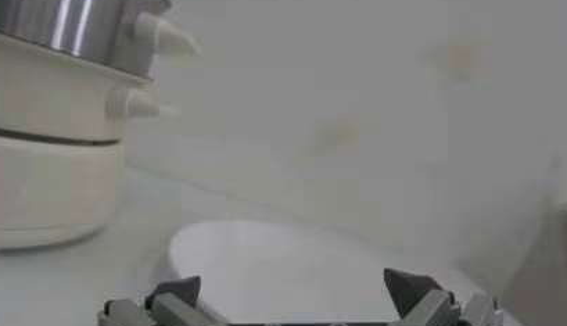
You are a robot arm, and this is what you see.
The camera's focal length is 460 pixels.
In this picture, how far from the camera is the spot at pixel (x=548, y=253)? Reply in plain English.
Measured from the camera, the spot at pixel (x=548, y=253) is 76.6cm away.
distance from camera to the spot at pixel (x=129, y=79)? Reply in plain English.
The spot at pixel (x=129, y=79) appears at a camera distance of 36.0cm.
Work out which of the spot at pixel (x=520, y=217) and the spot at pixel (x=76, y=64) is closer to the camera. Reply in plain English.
Between the spot at pixel (x=520, y=217) and the spot at pixel (x=76, y=64), the one that comes first in depth is the spot at pixel (x=76, y=64).
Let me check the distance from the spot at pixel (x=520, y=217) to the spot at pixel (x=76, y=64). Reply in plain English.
The Euclidean distance from the spot at pixel (x=520, y=217) to the spot at pixel (x=76, y=64) measures 71.6cm.
